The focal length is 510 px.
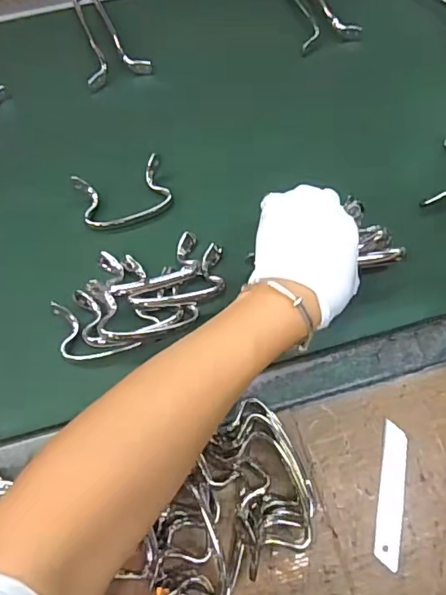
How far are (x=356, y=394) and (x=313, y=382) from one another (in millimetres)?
37

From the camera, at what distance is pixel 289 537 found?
389 millimetres

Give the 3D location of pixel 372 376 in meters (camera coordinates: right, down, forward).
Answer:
(0.126, 0.066, 0.433)

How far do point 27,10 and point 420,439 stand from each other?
646 millimetres

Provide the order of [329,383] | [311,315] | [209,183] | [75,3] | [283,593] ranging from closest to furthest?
[311,315] → [283,593] → [329,383] → [209,183] → [75,3]

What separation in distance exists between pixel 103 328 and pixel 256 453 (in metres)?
0.16

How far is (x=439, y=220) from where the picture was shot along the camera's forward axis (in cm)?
49.1

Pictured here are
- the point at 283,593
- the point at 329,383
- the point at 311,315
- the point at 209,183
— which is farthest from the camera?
the point at 209,183

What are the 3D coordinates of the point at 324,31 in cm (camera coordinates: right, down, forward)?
(11.8, -30.8, 57.9)

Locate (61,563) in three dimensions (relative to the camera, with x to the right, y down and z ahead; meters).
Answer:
(-0.078, 0.128, 0.250)

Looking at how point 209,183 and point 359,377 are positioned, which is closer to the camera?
point 359,377

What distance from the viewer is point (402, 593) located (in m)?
0.38

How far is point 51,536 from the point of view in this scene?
25.1 cm

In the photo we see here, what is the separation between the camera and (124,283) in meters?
0.45

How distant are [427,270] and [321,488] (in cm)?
21.9

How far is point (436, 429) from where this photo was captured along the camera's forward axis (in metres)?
0.42

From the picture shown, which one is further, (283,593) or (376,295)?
(376,295)

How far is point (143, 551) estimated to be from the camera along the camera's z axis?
38.6cm

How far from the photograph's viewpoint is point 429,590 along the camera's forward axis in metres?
0.38

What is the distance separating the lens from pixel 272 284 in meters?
0.34

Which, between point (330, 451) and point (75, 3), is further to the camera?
point (75, 3)

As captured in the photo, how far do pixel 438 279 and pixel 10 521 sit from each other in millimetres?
391

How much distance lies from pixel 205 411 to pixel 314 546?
6.47 inches
